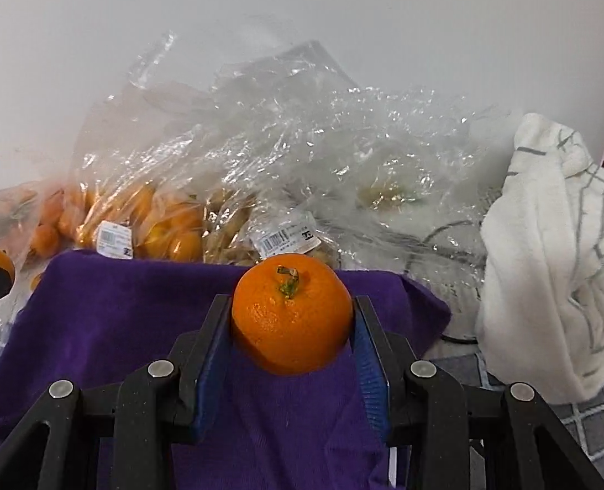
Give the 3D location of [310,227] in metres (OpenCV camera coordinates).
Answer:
(0.007, -0.014, 0.281)

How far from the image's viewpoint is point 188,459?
191 mm

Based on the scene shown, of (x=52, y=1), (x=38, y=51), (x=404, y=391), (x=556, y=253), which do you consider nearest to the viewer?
(x=404, y=391)

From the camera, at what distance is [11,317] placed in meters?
0.266

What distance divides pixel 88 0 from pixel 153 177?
0.216 meters

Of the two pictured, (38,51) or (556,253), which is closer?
(556,253)

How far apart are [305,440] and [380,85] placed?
317 millimetres

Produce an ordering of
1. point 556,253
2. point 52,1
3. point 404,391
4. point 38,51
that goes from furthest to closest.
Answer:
point 38,51, point 52,1, point 556,253, point 404,391

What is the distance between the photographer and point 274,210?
29.4cm

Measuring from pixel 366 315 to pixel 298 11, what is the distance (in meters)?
0.283

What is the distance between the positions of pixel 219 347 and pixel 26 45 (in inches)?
17.28

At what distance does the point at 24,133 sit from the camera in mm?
344

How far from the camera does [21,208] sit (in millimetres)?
318

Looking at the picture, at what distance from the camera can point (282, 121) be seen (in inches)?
11.69

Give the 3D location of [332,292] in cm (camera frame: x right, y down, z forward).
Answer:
(1.0, 1.5, 10.7)

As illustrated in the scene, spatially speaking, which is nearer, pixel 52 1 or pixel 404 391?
pixel 404 391

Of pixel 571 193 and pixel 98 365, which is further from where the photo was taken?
pixel 98 365

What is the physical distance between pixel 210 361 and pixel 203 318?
0.658 feet

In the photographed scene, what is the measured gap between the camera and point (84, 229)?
0.327m

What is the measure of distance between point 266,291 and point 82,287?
0.881 ft

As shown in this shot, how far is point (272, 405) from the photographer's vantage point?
219 mm

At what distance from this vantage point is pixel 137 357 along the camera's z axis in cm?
24.7

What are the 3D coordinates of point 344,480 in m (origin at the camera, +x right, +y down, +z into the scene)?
(0.028, 0.149, 0.176)
